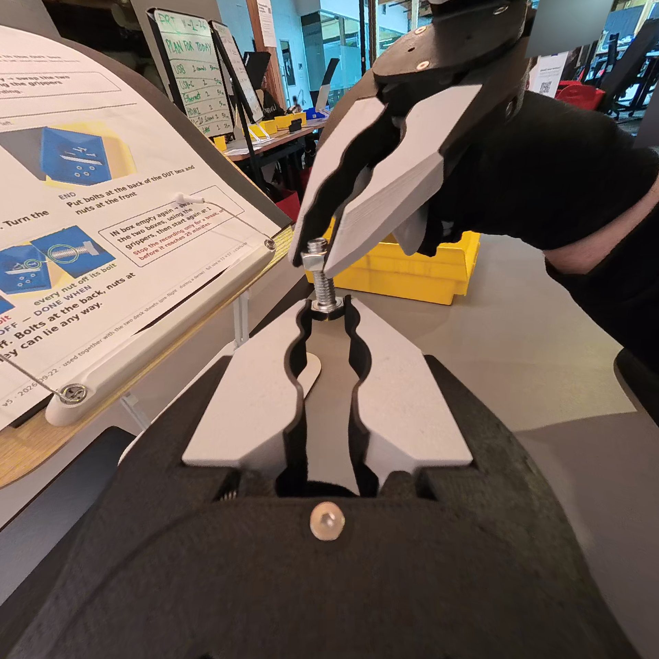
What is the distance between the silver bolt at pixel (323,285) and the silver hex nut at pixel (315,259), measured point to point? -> about 0.6 inches
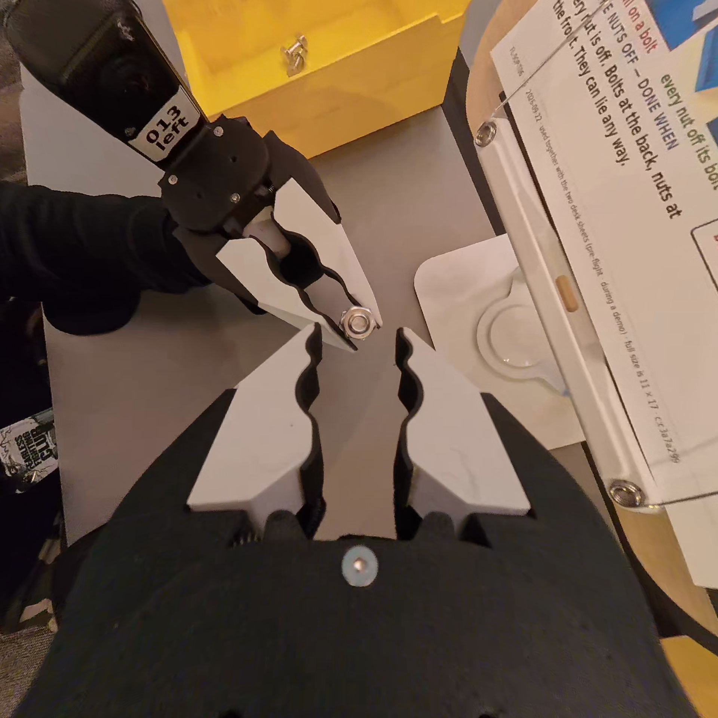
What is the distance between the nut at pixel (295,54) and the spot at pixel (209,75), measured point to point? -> about 4.8 inches
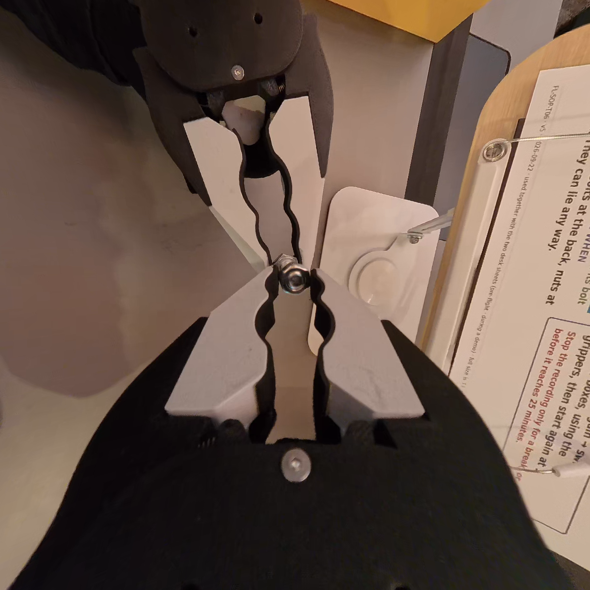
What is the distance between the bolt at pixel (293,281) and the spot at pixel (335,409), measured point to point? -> about 3.1 inches
